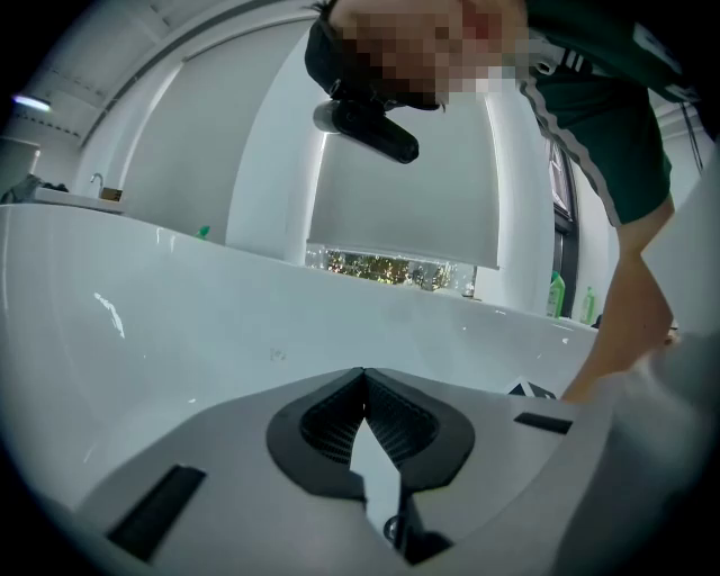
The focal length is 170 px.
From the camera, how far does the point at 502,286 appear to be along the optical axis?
556mm

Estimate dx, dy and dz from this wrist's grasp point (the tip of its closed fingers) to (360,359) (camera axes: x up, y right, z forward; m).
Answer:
(-0.092, -0.008, 0.220)

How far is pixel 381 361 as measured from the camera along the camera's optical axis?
1.077 ft

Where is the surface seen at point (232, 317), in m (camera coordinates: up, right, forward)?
(-0.070, -0.301, 0.340)

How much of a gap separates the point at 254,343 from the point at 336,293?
225mm

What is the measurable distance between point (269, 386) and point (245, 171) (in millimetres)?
580

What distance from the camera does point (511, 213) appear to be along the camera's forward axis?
1.651 ft

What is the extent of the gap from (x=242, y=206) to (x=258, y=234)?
0.102 metres

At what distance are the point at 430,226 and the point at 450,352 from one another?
0.421 meters

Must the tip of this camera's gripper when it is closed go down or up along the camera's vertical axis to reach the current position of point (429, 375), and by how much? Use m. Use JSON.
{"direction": "down", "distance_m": 0.130}

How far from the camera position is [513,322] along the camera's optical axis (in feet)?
0.918

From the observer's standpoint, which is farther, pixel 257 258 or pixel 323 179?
pixel 323 179

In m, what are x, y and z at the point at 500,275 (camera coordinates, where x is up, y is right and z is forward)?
(0.052, 0.557, 0.567)

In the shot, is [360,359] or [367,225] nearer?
[360,359]

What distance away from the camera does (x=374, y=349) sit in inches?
12.96

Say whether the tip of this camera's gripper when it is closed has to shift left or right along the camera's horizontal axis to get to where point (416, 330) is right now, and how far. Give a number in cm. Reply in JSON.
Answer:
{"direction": "right", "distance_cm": 10.4}

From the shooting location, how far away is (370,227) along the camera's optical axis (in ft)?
1.791

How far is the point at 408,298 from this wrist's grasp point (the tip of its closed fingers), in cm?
23.4

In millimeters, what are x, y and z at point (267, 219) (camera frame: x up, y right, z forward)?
(179, -245, 396)

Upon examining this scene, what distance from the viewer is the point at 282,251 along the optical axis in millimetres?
408

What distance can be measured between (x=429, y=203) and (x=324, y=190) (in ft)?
1.219

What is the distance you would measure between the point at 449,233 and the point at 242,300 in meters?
0.658

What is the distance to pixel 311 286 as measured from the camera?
335mm

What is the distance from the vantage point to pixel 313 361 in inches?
13.14
